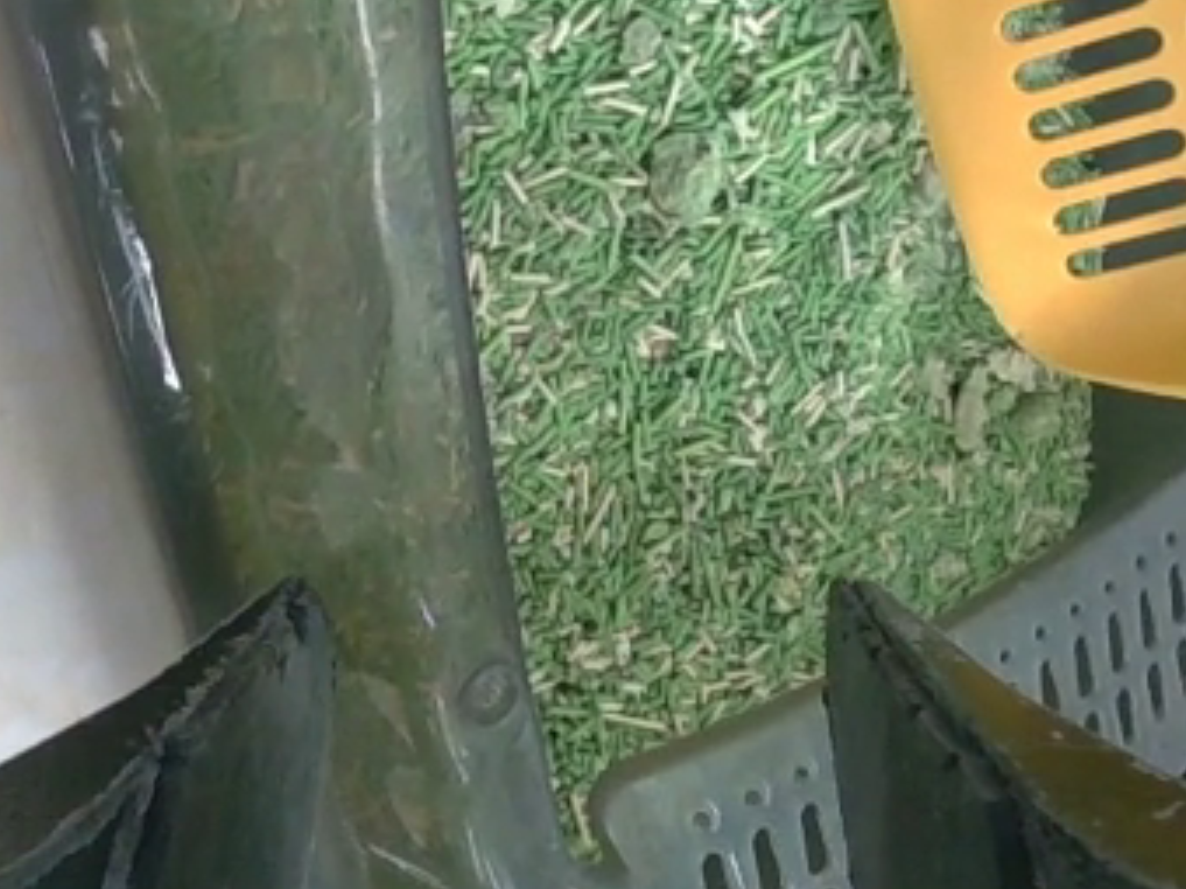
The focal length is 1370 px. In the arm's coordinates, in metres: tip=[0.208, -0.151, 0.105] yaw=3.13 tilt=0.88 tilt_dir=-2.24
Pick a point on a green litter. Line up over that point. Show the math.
Green litter: at (753, 383)
Where the gripper would land: (543, 597)
Gap right in the image ≈ 0.101 m
Gap up in the image ≈ 0.004 m
Image right, in the arm's axes = (cos(yaw), sin(yaw)) = (cos(3.13), sin(3.13)) = (-1.000, 0.012)
Image up, in the arm's axes = (-sin(yaw), cos(yaw)) = (-0.012, -1.000)
Move = gap right * image right + gap up * image up = 0.101 * (-1.000, 0.012) + 0.004 * (-0.012, -1.000) = (-0.101, -0.003) m
Target = tip + move = (0.208, -0.151) + (-0.101, -0.003) = (0.107, -0.154) m
Length of the move = sqrt((-0.101)^2 + (-0.003)^2) = 0.101 m
Already lined up (within 0.02 m)? 0.101 >= 0.02, so no
